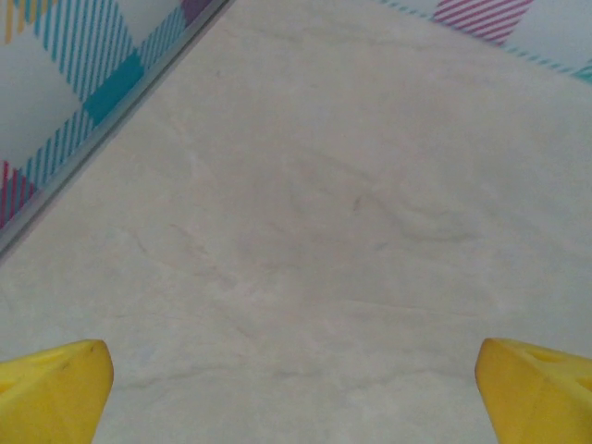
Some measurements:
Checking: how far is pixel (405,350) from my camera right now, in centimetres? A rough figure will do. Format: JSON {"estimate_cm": 27}
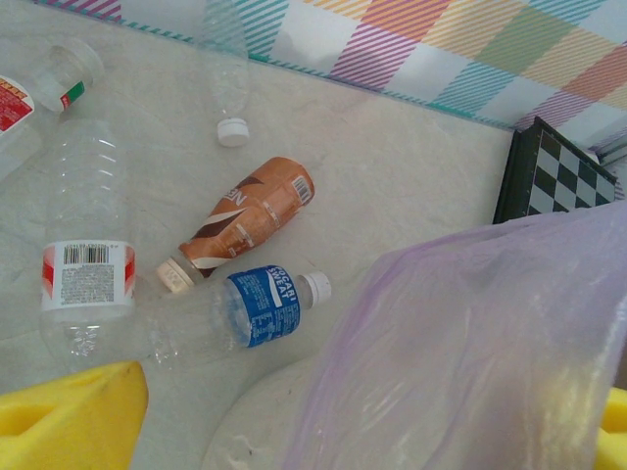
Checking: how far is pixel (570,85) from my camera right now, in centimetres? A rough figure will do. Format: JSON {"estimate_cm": 58}
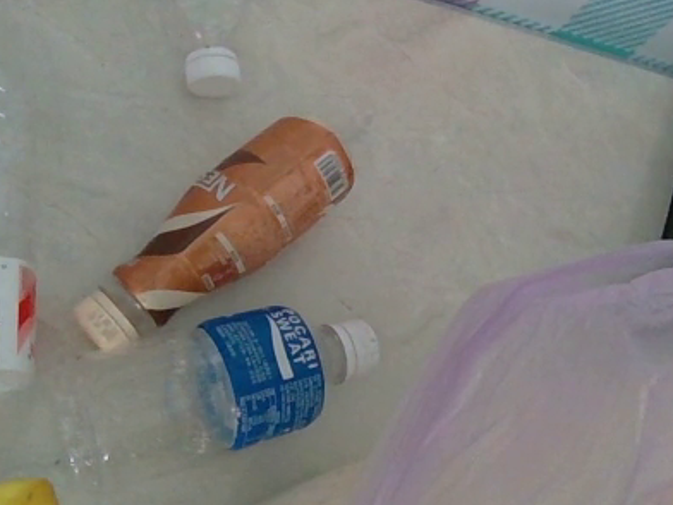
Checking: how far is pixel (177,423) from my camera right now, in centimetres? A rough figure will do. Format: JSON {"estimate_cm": 34}
